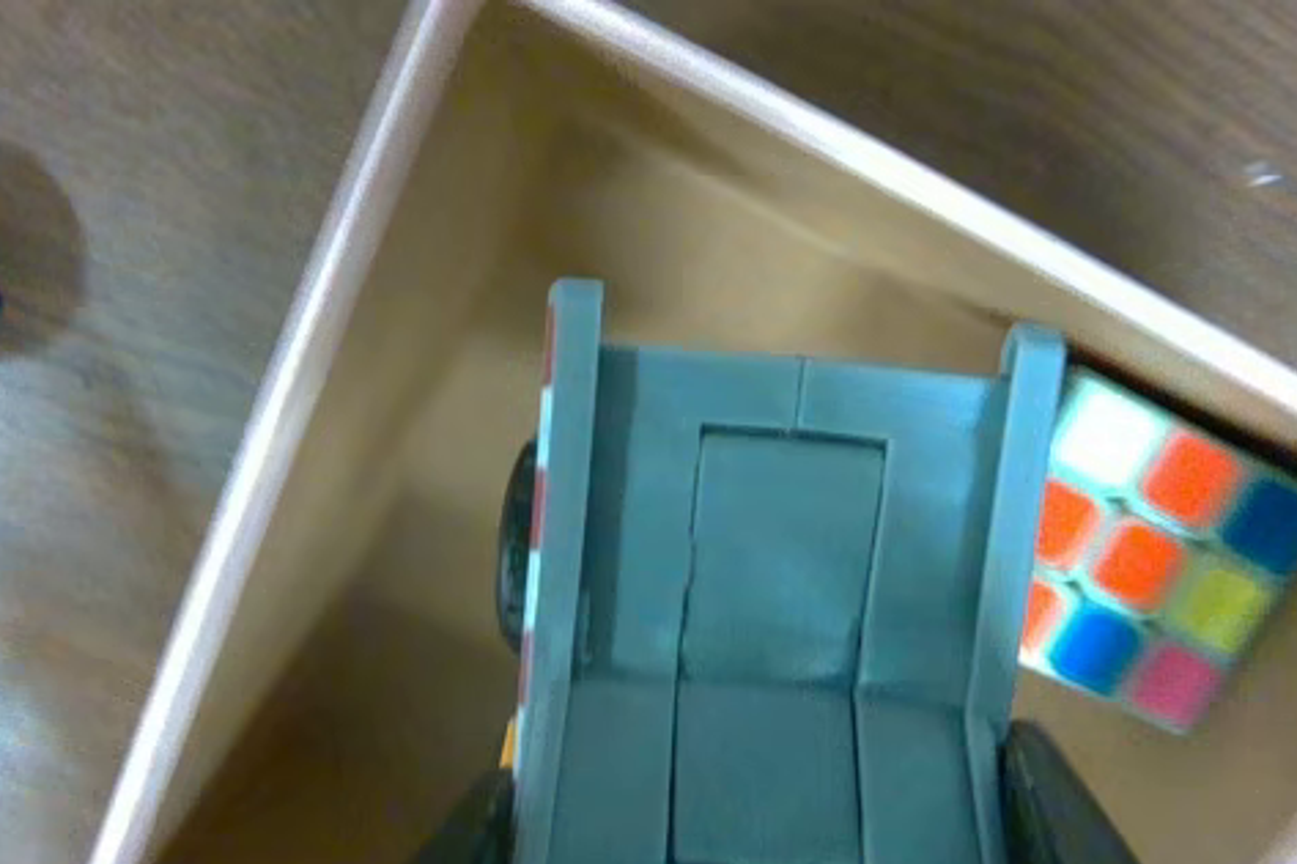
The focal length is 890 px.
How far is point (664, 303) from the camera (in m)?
0.223
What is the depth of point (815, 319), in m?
0.224
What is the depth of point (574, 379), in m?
0.086
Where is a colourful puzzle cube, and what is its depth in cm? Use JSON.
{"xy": [1180, 530], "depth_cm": 17.8}
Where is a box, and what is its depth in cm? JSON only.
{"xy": [577, 152], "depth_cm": 21.5}
